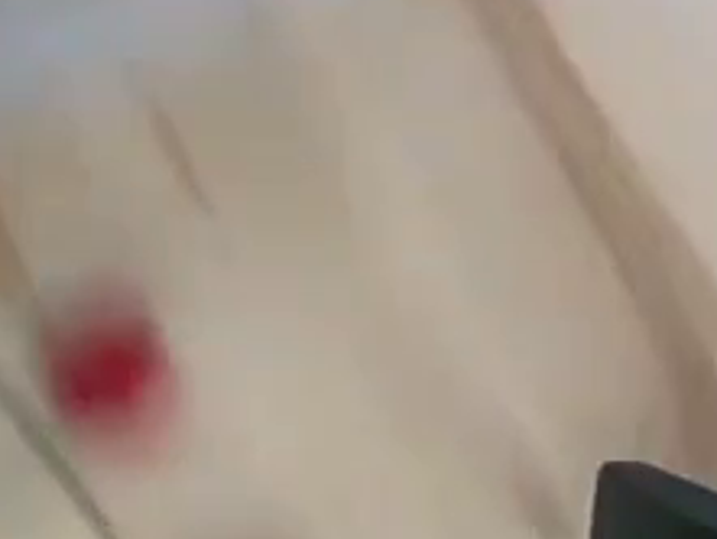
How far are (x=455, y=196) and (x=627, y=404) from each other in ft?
0.203

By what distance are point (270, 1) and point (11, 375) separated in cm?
8.8

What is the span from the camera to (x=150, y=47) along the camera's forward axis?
0.197m

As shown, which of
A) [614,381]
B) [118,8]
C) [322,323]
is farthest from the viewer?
[614,381]

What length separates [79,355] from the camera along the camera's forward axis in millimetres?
203

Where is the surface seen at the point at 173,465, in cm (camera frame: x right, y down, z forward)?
(-3.8, 4.1, 21.4)

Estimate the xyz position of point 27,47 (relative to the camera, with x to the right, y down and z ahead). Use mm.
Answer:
(-61, -41, 190)

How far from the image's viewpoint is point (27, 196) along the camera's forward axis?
0.196 m

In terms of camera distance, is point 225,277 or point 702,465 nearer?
point 225,277

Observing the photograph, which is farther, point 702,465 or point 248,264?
point 702,465

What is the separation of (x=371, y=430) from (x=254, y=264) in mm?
44

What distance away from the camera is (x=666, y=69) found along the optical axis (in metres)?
0.226

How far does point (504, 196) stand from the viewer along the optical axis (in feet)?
0.729

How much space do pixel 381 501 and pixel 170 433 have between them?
4.9 cm

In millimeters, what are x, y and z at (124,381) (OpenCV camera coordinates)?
(-46, 22, 205)

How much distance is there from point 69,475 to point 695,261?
13.9cm

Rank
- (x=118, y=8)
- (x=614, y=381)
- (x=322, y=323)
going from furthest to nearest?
(x=614, y=381)
(x=322, y=323)
(x=118, y=8)

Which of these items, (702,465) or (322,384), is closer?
(322,384)

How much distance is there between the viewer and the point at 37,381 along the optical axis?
0.665ft

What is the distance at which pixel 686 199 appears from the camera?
0.233 meters

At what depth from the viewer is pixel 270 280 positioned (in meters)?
0.212

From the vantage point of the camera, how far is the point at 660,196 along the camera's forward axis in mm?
232
